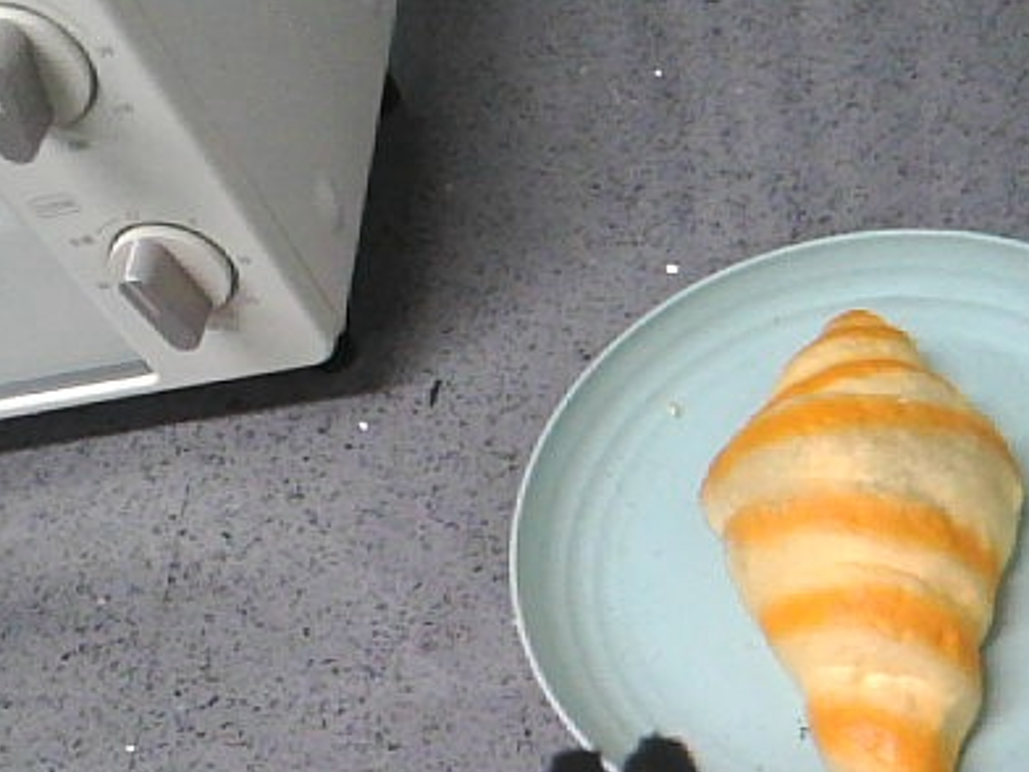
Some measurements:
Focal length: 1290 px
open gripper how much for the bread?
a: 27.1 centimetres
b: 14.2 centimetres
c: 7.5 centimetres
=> c: 7.5 centimetres
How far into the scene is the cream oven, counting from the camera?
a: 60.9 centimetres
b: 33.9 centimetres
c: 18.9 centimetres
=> b: 33.9 centimetres
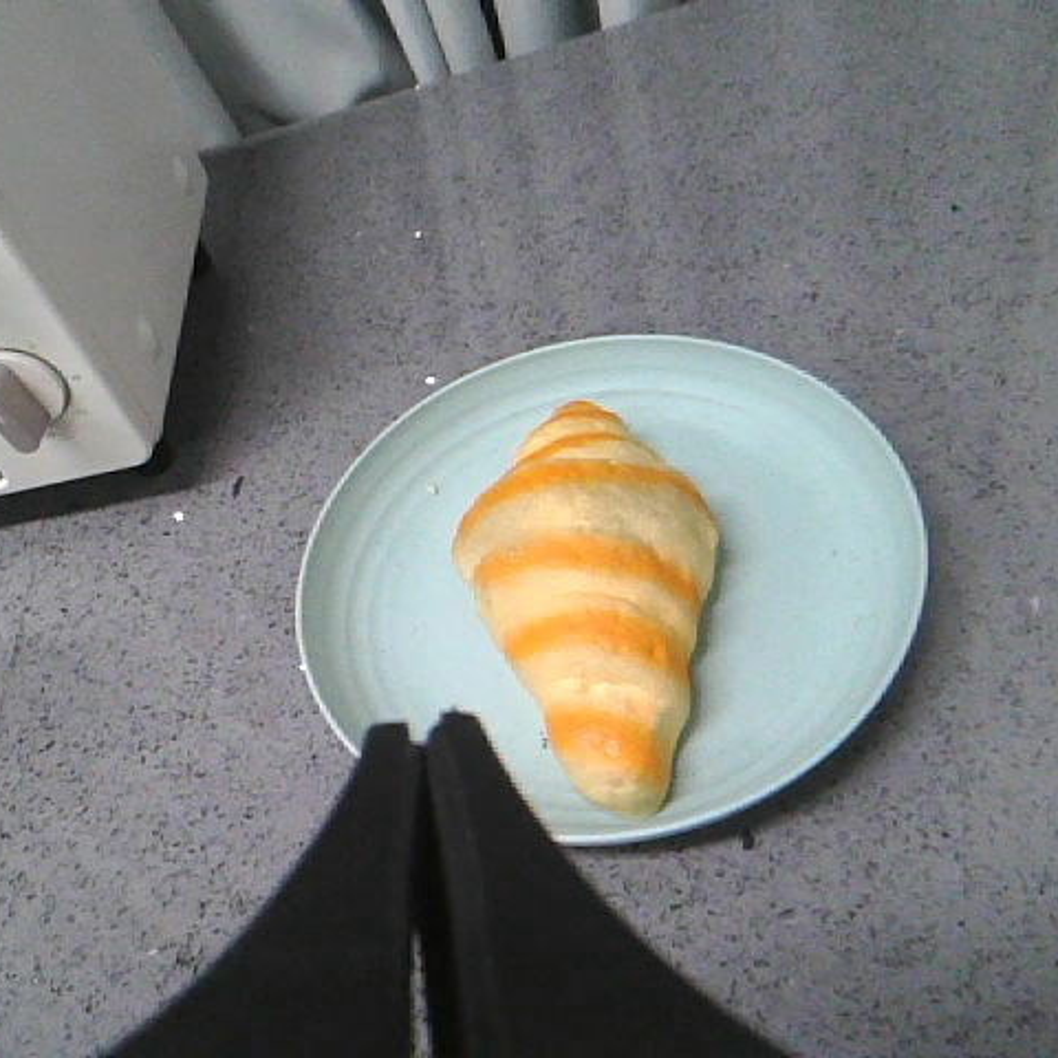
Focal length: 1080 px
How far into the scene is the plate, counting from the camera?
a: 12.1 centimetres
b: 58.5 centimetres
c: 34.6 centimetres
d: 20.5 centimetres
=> c: 34.6 centimetres
